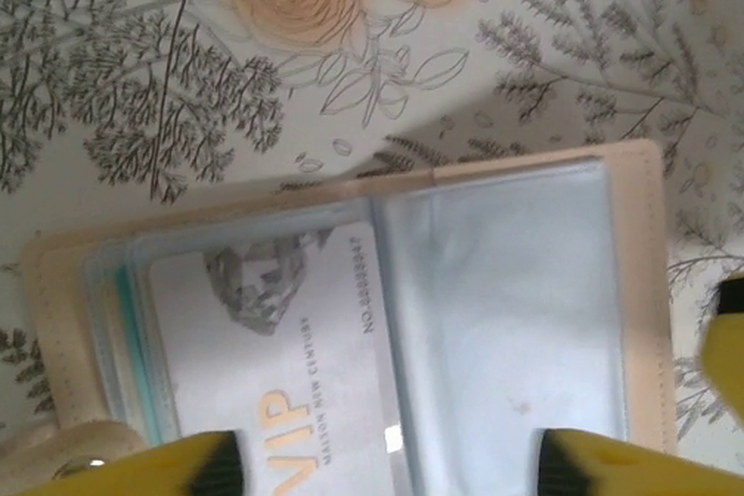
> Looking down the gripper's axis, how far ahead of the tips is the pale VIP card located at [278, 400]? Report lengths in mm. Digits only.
41
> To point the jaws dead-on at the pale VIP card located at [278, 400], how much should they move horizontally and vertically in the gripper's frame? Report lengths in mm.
left 27, down 24
